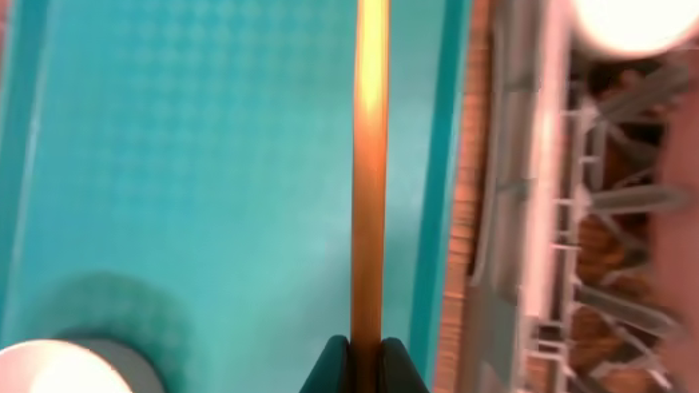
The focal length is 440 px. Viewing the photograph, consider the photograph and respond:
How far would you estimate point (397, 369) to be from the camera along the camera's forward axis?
76 millimetres

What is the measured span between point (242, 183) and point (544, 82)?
0.191m

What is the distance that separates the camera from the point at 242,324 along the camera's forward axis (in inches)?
11.00

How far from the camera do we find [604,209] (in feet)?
0.786

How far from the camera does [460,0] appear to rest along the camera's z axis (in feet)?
0.892

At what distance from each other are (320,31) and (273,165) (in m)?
0.093

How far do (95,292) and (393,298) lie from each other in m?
0.198

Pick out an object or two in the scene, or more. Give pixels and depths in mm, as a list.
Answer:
- teal tray (207, 165): 290 mm
- thin wooden chopstick (368, 165): 86 mm

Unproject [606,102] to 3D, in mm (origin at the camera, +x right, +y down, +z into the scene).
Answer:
(149, -55, 246)

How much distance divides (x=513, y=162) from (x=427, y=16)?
0.126m

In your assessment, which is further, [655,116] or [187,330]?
[187,330]

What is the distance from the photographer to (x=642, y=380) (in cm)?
24.5

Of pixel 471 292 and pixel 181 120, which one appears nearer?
pixel 471 292

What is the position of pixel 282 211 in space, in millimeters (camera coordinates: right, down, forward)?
(-43, 10, 282)

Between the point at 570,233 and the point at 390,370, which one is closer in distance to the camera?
the point at 390,370

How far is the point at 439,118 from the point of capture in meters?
0.272

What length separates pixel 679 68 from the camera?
0.598ft

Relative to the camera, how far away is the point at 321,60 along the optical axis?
286 mm
